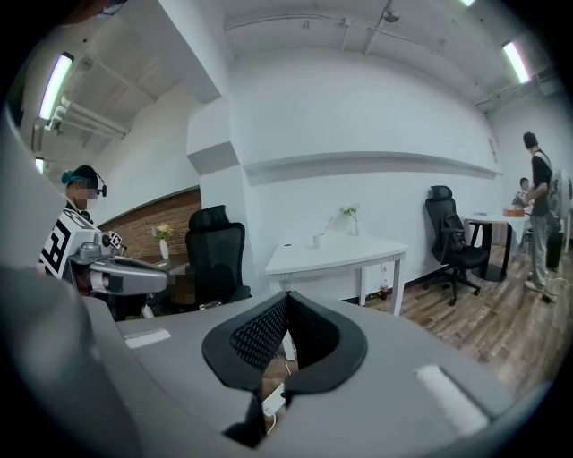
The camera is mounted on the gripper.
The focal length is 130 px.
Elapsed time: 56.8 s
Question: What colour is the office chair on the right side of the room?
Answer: The office chair on the right is black.

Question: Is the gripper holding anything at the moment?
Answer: No, the gripper's dark jaws don't appear to be holding anything.

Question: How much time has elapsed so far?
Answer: The elapsed time is 56.8 s.

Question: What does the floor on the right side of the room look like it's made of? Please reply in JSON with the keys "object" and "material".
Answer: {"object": "floor", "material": "wood or wood-look planks"}

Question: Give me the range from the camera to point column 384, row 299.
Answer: roughly 1.189 m

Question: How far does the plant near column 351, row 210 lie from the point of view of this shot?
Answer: roughly 1.060 m

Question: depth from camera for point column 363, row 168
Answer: roughly 1.146 m

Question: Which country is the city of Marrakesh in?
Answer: Marrakesh is in Morocco.

